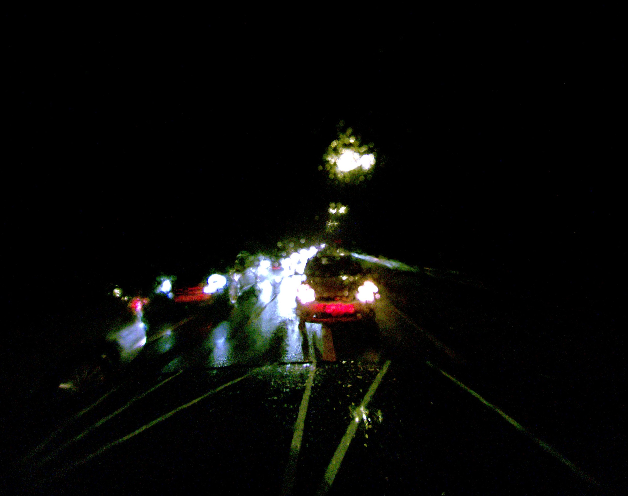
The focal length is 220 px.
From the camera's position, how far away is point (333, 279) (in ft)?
18.9

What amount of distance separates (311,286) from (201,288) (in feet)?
9.82

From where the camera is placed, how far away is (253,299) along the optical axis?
308 inches

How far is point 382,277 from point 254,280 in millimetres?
6188

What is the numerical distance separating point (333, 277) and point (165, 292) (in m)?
4.23

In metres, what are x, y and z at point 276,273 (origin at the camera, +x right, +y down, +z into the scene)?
(-2.38, 1.39, 13.58)

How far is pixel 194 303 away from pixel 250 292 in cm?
335

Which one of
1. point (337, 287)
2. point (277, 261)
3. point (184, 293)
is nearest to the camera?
point (337, 287)

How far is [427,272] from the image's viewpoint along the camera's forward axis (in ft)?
23.7

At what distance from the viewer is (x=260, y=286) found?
30.9ft

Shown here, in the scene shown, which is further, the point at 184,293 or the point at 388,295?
the point at 388,295

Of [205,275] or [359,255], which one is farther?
[359,255]

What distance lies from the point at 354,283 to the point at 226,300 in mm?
3610

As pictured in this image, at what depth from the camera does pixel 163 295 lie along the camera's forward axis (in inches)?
231

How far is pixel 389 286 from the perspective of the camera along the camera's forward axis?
8.60 metres

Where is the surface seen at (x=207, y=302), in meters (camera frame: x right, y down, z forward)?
(-2.74, 1.33, 5.61)

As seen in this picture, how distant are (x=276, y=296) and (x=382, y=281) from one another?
16.2 ft

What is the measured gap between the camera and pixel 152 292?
533 cm

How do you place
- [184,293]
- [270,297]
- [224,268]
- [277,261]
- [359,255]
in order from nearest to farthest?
1. [184,293]
2. [270,297]
3. [224,268]
4. [277,261]
5. [359,255]

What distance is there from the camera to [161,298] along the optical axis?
5.43m

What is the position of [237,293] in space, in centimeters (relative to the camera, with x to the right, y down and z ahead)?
(-234, 128, 662)

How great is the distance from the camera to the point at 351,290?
168 inches
